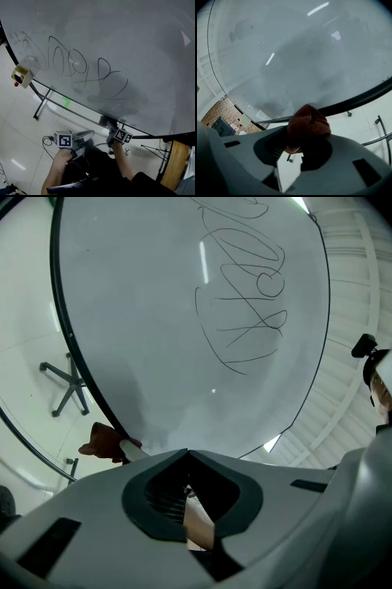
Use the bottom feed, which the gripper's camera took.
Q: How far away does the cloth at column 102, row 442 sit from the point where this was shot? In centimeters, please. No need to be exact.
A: 18 centimeters
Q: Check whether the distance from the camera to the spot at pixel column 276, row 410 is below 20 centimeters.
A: nope
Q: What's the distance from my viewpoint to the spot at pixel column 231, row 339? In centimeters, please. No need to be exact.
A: 23 centimeters
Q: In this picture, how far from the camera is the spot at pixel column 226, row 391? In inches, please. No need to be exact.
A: 12 inches
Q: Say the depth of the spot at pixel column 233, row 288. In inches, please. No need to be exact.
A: 7 inches
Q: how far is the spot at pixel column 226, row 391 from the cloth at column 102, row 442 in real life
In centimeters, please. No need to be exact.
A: 31 centimeters
